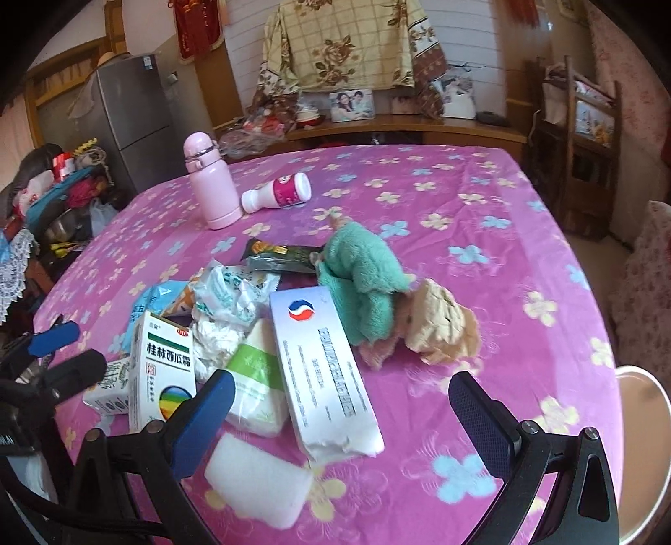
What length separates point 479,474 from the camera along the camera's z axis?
0.111 m

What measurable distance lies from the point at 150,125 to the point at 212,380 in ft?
6.725

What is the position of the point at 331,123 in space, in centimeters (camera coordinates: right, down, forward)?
(-4.4, -99.3, 124.3)

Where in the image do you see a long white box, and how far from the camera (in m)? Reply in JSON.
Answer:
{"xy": [323, 369], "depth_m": 0.154}

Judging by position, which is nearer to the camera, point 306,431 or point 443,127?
point 306,431

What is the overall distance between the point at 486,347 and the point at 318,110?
5.300 ft

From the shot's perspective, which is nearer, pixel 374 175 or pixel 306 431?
pixel 306 431

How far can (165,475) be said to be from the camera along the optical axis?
1.65 inches

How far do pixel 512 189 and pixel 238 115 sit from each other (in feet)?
6.163

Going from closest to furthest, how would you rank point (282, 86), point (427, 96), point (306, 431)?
point (306, 431)
point (427, 96)
point (282, 86)

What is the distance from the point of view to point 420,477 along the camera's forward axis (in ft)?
0.394

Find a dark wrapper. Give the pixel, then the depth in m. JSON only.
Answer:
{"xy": [281, 256], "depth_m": 0.246}

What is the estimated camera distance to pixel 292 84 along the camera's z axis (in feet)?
3.749

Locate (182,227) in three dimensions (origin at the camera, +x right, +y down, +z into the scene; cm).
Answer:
(-32.3, -14.1, 44.7)

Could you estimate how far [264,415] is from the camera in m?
0.149

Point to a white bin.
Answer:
(642, 445)

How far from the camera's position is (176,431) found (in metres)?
0.062

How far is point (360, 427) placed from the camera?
0.438ft

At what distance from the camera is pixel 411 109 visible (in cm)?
117.4

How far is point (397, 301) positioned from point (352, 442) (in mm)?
96

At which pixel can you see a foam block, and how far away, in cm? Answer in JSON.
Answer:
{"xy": [260, 491], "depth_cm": 10.5}
